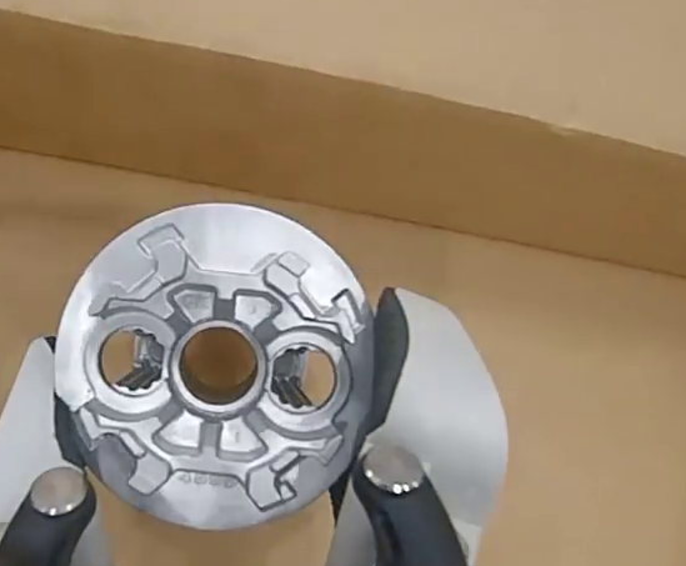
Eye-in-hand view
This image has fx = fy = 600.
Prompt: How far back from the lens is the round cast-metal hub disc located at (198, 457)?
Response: 10.5 cm

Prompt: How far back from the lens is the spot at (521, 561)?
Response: 20.6 cm

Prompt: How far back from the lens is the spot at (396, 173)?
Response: 16.7 cm

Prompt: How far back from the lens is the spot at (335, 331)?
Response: 11.4 cm

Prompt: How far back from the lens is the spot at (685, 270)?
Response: 21.7 cm

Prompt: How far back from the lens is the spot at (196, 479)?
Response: 10.5 cm

